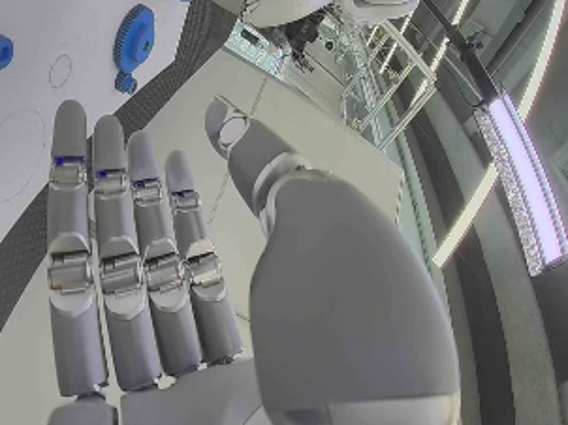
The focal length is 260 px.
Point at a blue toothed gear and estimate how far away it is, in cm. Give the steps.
Location: (136, 38)
Opposite edges: (126, 75), (143, 5)
Apparent size = √((143 - 126)² + (75 - 5)²) = 72 px
Physical size ≈ 6.4 cm
Distance from the camera = focal length · physical size / apparent size = 260 · 6.4 / 72 = 23.1 cm
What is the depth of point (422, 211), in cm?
210.1
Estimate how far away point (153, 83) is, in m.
0.386
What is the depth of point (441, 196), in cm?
218.3
